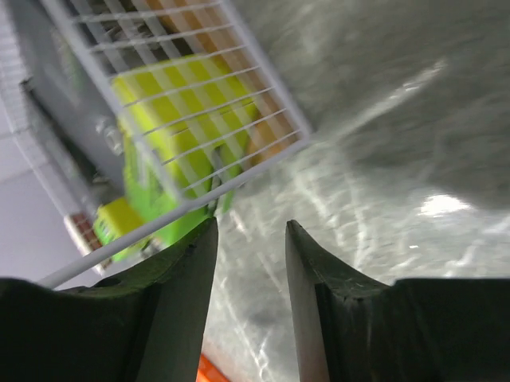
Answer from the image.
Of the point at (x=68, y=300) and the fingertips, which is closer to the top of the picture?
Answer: The fingertips.
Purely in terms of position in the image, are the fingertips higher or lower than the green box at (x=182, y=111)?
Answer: Lower.
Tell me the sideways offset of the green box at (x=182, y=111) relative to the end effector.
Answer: Left by 2.8 centimetres.
